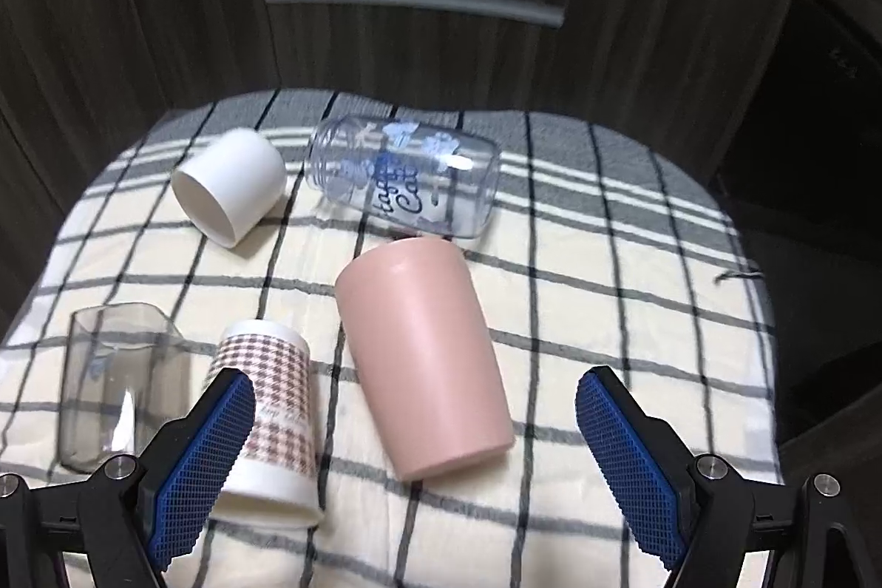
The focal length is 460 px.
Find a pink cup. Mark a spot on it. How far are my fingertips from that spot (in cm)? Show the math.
Where the fingertips would meet: at (418, 375), depth ≈ 12.9 cm
Pink cup: at (418, 336), depth ≈ 20.5 cm
Forward = object depth - fingertip depth = 20.5 - 12.9 = 7.6 cm
Right of the fingertips ≈ 0.0 cm
Down from the fingertips ≈ 0.3 cm
Total distance = √(forward² + right² + down²) = √(7.6² + 0.0² + 0.3²) = 7.6 cm
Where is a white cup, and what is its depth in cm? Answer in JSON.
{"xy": [225, 190], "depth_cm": 27.0}
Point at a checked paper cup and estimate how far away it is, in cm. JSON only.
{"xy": [270, 490], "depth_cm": 15.6}
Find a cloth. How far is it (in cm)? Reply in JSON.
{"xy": [496, 580], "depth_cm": 18.1}
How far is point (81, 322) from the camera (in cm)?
20.4
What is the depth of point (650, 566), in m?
0.177
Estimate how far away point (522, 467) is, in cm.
22.1
